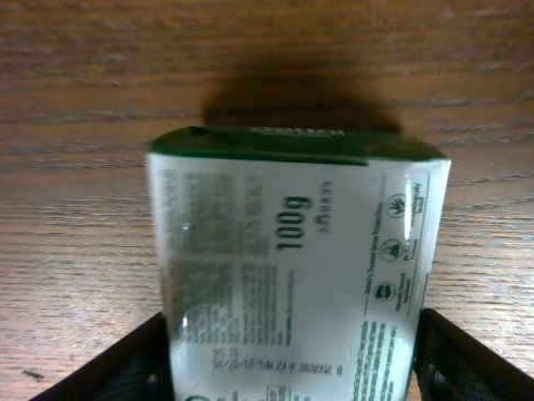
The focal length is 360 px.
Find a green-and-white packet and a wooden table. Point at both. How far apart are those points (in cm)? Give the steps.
Green-and-white packet: pixel (297, 267), depth ~ 6.9 cm
Wooden table: pixel (53, 77), depth ~ 8.8 cm
Gap across the image ~ 7.4 cm
Depth gap = 8.8 - 6.9 = 1.9 cm
Distance = sqrt(gap across the image**2 + depth gap**2) = sqrt(7.4**2 + 1.9**2) = 7.6 cm
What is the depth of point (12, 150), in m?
0.094
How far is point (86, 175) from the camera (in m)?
0.095
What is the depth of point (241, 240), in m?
0.068
